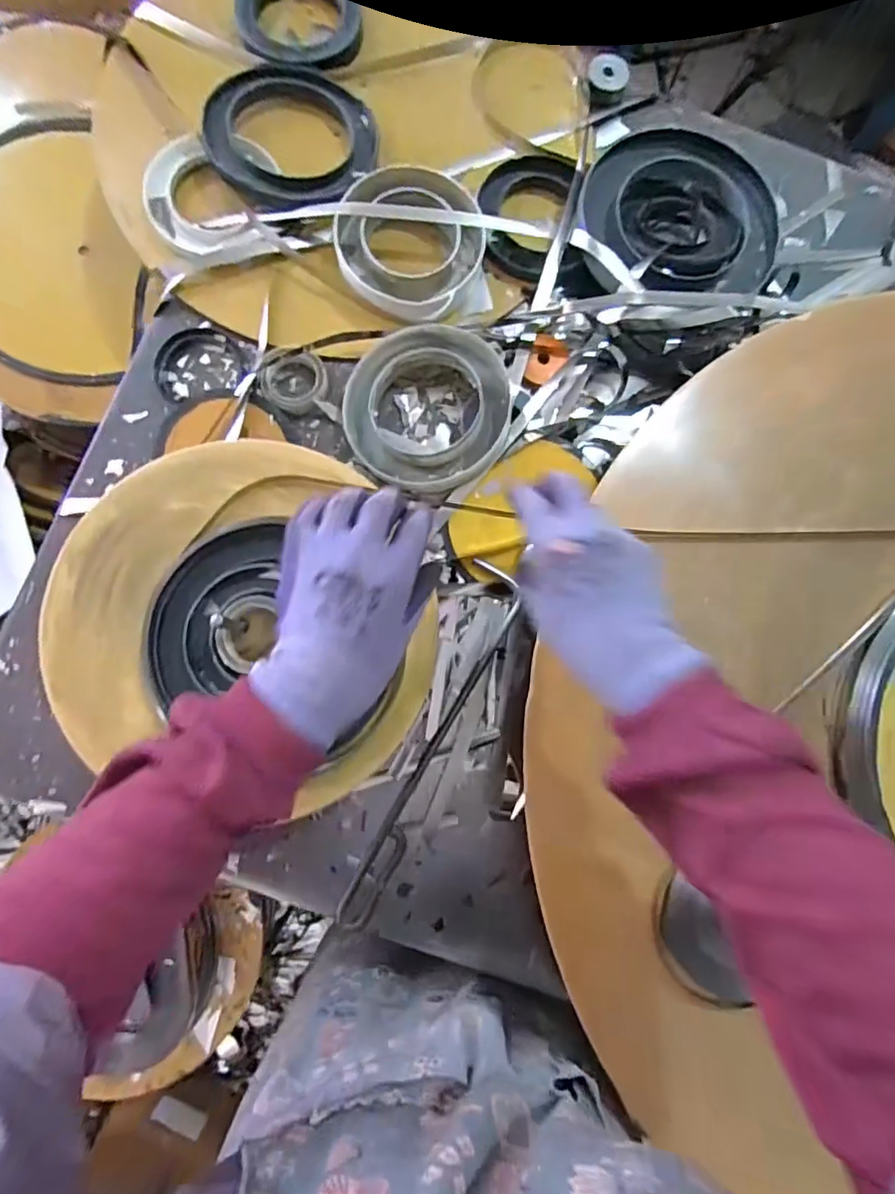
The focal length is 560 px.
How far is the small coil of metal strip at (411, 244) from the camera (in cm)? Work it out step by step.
Endpoints: (332, 238), (486, 238)
Physical span ≈ 14.2 cm
Span in the image = 486 − 332 = 154 px
Distance from the camera = focal length × physical span / span in the image = 560 × 14.2 / 154 = 51.6 cm
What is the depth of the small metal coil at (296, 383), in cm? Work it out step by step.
Endpoints: (256, 383), (328, 383)
Physical span ≈ 6.4 cm
Span in the image = 328 − 256 = 72 px
Distance from the camera = focal length × physical span / span in the image = 560 × 6.4 / 72 = 49.8 cm
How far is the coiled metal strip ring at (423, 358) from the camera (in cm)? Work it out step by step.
Endpoints: (426, 324), (426, 500)
Physical span ≈ 15.6 cm
Span in the image = 500 − 324 = 176 px
Distance from the camera = focal length × physical span / span in the image = 560 × 15.6 / 176 = 49.6 cm
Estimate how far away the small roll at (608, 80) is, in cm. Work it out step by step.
Endpoints: (607, 52), (607, 107)
Physical span ≈ 5.6 cm
Span in the image = 107 − 52 = 55 px
Distance from the camera = focal length × physical span / span in the image = 560 × 5.6 / 55 = 57.0 cm
